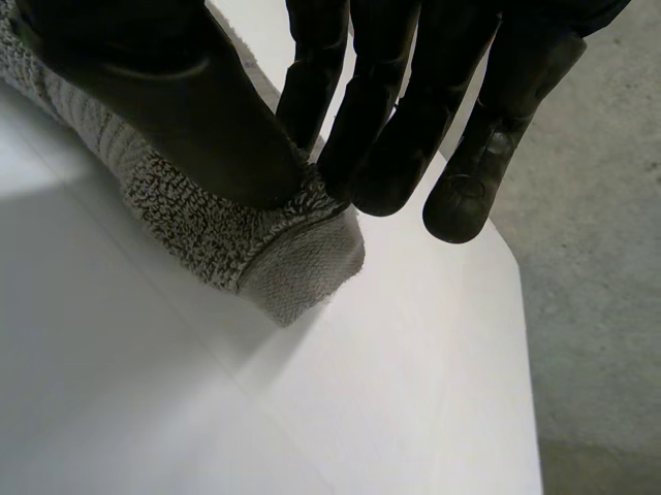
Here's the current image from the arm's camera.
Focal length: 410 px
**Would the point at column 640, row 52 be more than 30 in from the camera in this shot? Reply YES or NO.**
NO

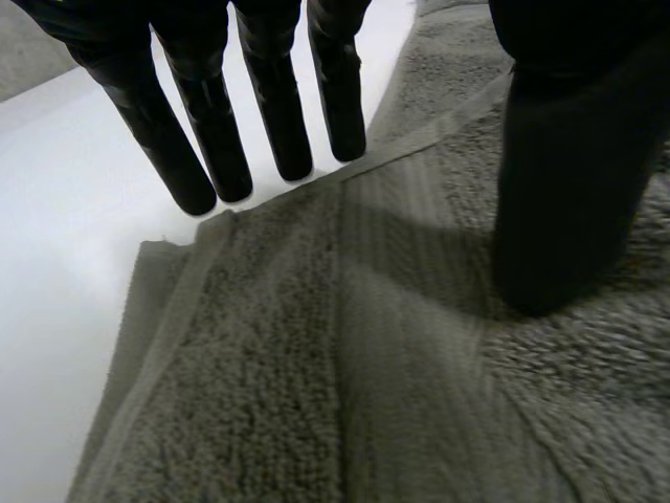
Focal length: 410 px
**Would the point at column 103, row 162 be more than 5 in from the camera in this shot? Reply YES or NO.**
YES

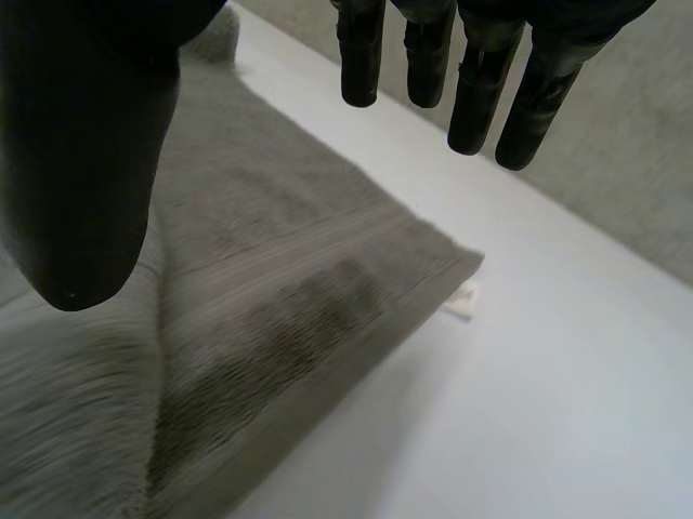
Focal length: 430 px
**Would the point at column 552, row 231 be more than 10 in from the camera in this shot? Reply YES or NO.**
YES

